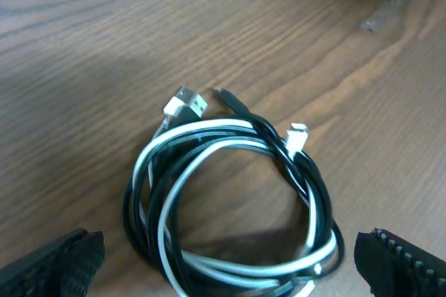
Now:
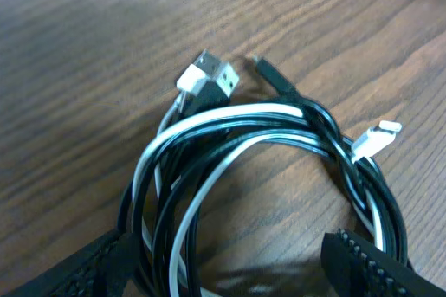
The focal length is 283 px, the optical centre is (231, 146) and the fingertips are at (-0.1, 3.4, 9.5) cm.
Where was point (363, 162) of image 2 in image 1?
[299, 158]
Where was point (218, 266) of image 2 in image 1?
[196, 239]
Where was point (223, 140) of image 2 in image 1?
[195, 146]
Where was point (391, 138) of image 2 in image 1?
[304, 136]
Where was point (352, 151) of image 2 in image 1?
[286, 148]
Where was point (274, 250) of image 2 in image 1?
[240, 227]
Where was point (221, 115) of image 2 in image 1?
[192, 128]
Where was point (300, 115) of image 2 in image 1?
[250, 126]
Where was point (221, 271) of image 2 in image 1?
[199, 242]
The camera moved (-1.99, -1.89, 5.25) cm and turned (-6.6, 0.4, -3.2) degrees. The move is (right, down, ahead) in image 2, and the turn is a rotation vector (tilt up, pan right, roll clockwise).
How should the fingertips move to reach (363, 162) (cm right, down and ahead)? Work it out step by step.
Same point in image 1: (299, 158)
Lens distortion: small
With the camera's turn undone = (299, 158) rotated by (6.6, -0.4, 3.2) degrees = (297, 129)
Shift in x = 297 - 363 = -66 px
Pixels from centre = 297 - 231 = 66 px
Depth = (focal length · move right - pixels from centre · move ahead) / shift = (283 · (-1.99) - 66 · 5.25) / (-66) = (-563.17 - 346.5) / (-66) = -909.67 / (-66) = 13.8 cm
Right of the camera = (x - centre x) · depth / focal length = (363 - 231) · 13.8 / 283 = 6.4 cm
Down from the camera = (y - centre y) · depth / focal length = (162 - 146) · 13.8 / 283 = 0.8 cm
Offset = (right, down, depth) - fingertips = (6.4, 0.8, 13.8) - (-0.1, 3.4, 9.5) = (6.5, -2.6, 4.3) cm
Between the fingers? no
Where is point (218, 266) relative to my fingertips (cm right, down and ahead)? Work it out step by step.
Same point in image 1: (196, 239)
Lens distortion: small
With the camera's turn undone = (196, 239) rotated by (6.6, -0.4, 3.2) degrees = (191, 202)
Shift in y = 202 - 266 = -64 px
Pixels from centre = 202 - 146 = 56 px
Depth = (focal length · move down - pixels from centre · move ahead) / shift = (283 · (-1.89) - 56 · 5.25) / (-64) = (-534.87 - 294) / (-64) = -828.87 / (-64) = 13.0 cm
Right of the camera = (x - centre x) · depth / focal length = (218 - 231) · 13.0 / 283 = -0.6 cm
Down from the camera = (y - centre y) · depth / focal length = (266 - 146) · 13.0 / 283 = 5.5 cm
Offset = (right, down, depth) - fingertips = (-0.6, 5.5, 13.0) - (-0.1, 3.4, 9.5) = (-0.5, 2.1, 3.5) cm
Between the fingers? no
